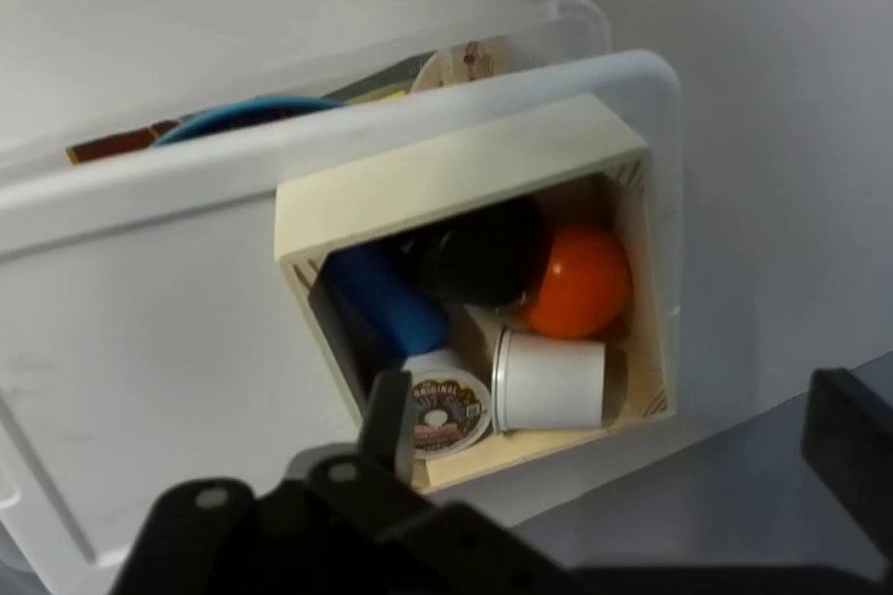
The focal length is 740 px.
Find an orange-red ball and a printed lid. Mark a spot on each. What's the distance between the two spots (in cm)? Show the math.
Orange-red ball: at (576, 282), depth ≈ 30.2 cm
Printed lid: at (448, 413), depth ≈ 31.3 cm
Difference in the image plane ≈ 7.7 cm
Depth difference = 31.3 - 30.2 = 1.1 cm
Straight-line distance = √(difference in the image plane² + depth difference²) = √(7.7² + 1.1²) = 7.8 cm
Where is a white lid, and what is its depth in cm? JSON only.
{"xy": [132, 343], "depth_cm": 31.3}
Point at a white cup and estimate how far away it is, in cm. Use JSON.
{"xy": [552, 382], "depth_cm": 30.5}
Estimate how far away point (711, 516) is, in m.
0.563
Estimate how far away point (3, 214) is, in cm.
27.1
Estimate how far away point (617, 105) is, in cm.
31.8
